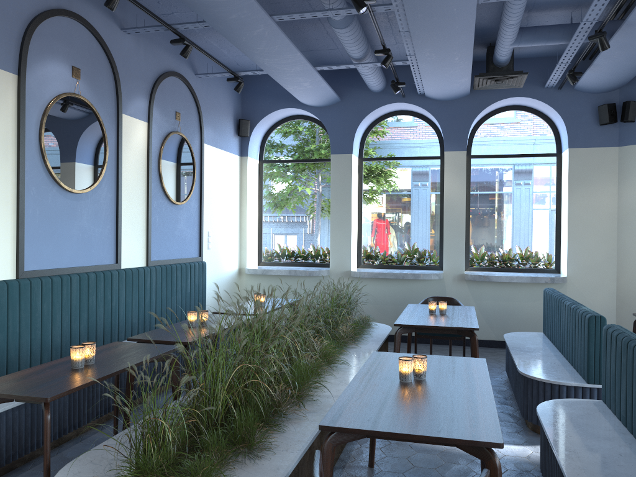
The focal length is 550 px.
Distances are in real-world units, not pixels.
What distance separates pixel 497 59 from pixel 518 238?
2.62 metres

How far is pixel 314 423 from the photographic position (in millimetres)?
3022

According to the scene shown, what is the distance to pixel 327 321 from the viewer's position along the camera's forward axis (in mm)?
4870

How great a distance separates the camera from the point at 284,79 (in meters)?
6.70

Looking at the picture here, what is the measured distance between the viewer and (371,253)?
8.39m

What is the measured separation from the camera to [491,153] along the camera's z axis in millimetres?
7947

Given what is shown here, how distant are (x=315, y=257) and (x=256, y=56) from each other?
3.60 meters

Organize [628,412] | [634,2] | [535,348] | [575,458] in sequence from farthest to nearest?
[634,2] > [535,348] > [628,412] > [575,458]

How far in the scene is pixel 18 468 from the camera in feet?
11.5

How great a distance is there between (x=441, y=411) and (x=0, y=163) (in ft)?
11.5

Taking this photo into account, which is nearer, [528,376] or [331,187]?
[528,376]

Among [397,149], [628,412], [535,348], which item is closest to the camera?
[628,412]

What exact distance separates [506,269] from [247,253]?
3.82 m

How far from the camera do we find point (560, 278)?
7.04 m

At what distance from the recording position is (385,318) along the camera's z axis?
309 inches

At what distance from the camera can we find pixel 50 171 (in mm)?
4447

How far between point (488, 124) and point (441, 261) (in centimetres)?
210

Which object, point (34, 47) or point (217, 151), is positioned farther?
point (217, 151)

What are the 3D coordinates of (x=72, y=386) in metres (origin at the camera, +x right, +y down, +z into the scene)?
(-1.20, 0.72, 2.68)

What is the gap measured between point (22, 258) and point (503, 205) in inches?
244

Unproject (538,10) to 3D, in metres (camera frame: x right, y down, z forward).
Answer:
(2.33, -2.41, 5.81)

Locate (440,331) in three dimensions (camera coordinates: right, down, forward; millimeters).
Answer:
(1058, 801, 4752)

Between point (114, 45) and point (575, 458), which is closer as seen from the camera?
point (575, 458)
